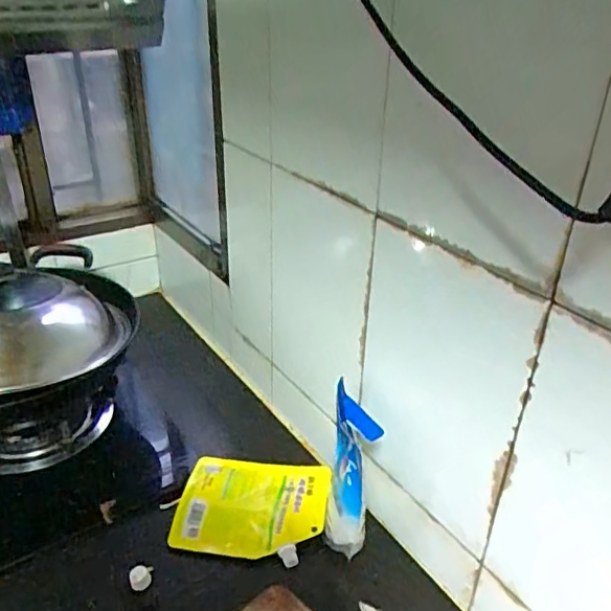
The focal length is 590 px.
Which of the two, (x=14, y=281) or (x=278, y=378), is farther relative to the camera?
(x=278, y=378)

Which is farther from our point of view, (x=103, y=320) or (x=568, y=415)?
(x=103, y=320)

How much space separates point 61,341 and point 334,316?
50.8 centimetres

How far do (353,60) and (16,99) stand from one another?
0.663 meters

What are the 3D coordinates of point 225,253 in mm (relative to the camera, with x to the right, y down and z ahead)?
(-131, -85, 956)

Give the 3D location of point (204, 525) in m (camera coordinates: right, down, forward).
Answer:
(-0.120, 0.261, 0.694)

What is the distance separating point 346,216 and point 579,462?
558 mm

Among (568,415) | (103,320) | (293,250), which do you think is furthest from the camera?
(293,250)

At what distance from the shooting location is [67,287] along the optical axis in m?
0.833

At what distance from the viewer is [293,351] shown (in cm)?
117.1

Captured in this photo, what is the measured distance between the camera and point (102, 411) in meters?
0.866

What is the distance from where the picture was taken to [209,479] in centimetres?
75.2

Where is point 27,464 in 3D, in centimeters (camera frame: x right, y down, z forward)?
(-37.5, 21.4, 79.0)

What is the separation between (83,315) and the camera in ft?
2.615

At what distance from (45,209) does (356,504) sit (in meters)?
1.021

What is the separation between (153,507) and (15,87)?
78.1cm

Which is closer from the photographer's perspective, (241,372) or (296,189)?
(296,189)

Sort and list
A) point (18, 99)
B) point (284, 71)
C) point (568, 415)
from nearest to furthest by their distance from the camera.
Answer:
point (568, 415) → point (284, 71) → point (18, 99)

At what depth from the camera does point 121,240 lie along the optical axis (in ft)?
3.853

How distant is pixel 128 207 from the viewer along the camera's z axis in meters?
1.161

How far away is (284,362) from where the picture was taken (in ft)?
3.850

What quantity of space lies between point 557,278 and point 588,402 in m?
0.094

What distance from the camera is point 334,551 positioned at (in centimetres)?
67.6
